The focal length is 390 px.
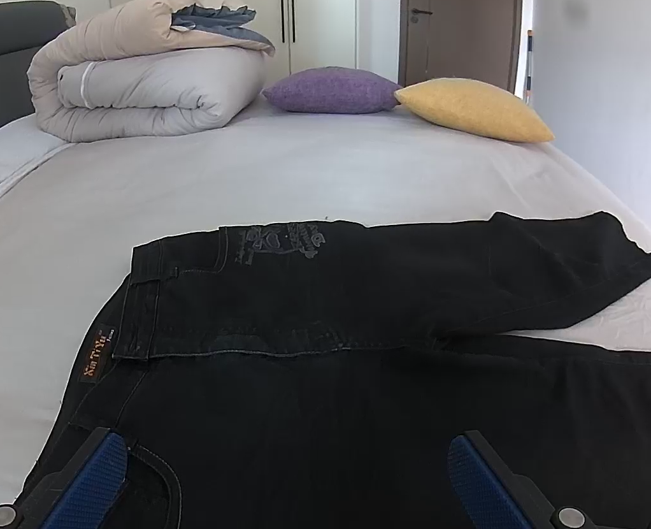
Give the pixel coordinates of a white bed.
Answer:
(235,177)

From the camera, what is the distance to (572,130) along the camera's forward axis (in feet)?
6.967

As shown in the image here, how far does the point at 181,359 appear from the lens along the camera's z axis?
270 millimetres

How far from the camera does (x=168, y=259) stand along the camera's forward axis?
1.252 feet

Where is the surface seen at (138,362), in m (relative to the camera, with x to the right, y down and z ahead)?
(-0.140, 0.070, 0.265)

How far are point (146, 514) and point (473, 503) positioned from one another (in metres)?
0.178

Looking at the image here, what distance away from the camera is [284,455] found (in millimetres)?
210

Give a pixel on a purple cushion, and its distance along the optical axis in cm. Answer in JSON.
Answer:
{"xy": [330, 91], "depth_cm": 101.4}

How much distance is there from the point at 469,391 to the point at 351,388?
0.272 feet

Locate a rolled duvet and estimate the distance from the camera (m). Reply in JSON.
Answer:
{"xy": [146, 94], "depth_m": 0.859}

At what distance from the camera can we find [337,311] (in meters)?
0.314

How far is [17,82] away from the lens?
112.4 centimetres

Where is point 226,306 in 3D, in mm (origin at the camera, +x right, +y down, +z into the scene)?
(-82, 34, 321)

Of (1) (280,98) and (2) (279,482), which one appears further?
(1) (280,98)

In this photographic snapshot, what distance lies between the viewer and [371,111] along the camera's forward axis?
1065 millimetres

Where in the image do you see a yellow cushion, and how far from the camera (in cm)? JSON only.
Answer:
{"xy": [477, 110], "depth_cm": 90.9}

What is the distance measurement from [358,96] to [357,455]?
3.260 ft

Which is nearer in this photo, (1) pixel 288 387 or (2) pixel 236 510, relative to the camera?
(2) pixel 236 510

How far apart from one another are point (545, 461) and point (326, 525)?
5.69 inches

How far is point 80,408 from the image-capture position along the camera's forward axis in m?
0.225

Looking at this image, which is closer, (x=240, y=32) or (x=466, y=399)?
(x=466, y=399)
